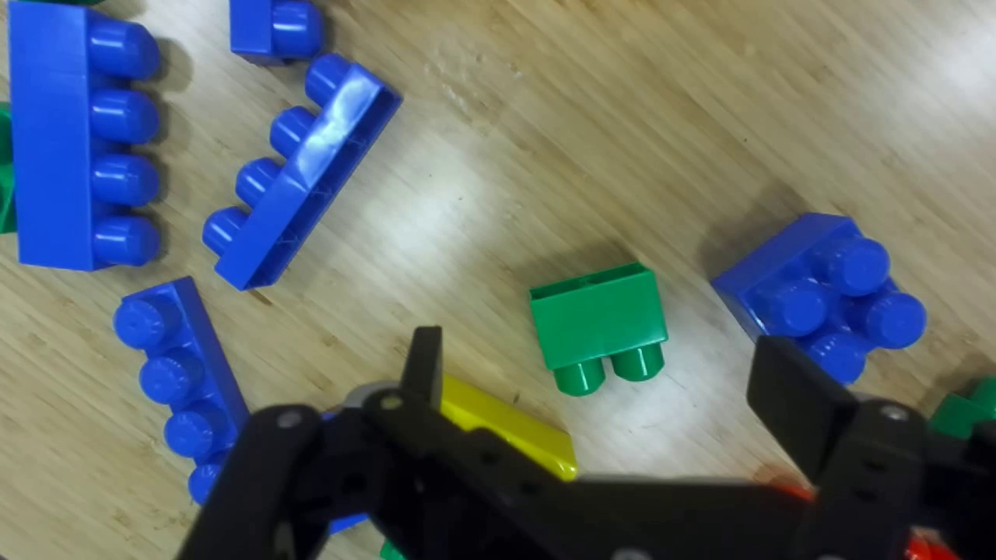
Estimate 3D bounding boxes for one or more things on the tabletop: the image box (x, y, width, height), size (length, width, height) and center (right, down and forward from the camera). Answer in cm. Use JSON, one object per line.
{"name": "blue toy block", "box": [202, 54, 199, 236], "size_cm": [12.6, 4.2, 3.4], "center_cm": [-10.3, -5.6, 29.6]}

